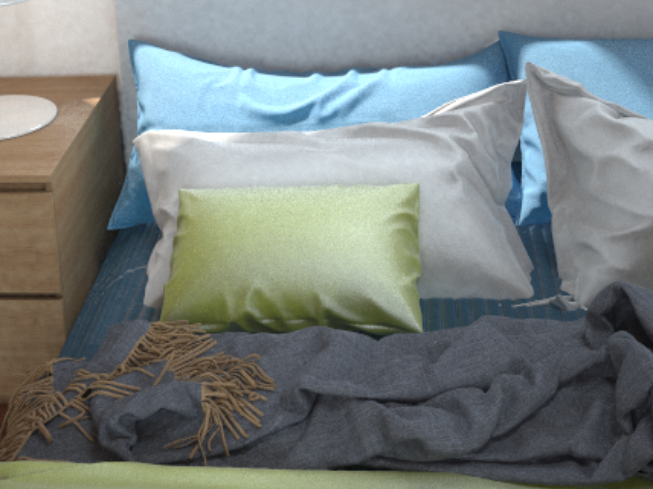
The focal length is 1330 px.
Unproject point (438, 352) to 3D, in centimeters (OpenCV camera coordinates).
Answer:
(17, 16, 226)

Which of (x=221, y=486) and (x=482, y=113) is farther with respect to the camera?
(x=482, y=113)

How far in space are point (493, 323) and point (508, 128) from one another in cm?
68

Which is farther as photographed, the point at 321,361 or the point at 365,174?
the point at 365,174

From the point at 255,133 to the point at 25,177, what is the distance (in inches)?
18.9

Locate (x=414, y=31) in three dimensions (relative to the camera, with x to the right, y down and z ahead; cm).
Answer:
(21, -48, 310)

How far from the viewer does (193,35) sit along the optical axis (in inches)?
124

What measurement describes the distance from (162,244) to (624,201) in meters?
0.88

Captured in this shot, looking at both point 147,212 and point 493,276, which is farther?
point 147,212

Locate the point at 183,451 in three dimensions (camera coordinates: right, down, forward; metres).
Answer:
(-0.22, 0.30, 2.14)

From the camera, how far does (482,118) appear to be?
275cm

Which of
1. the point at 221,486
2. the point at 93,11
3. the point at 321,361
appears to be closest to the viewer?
the point at 221,486

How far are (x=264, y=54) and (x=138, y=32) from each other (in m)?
0.31

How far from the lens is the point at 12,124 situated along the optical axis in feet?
9.53

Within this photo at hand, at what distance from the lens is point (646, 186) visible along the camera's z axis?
8.46 ft

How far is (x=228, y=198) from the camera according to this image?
2.59 metres

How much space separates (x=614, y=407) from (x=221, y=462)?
0.57m

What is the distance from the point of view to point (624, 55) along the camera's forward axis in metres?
2.94

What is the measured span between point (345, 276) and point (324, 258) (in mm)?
49

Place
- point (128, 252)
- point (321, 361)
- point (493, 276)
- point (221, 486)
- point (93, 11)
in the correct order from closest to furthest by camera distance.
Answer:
point (221, 486) < point (321, 361) < point (493, 276) < point (128, 252) < point (93, 11)

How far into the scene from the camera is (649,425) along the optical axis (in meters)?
1.97

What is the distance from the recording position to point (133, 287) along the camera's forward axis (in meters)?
2.71

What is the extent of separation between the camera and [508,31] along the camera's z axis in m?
3.09
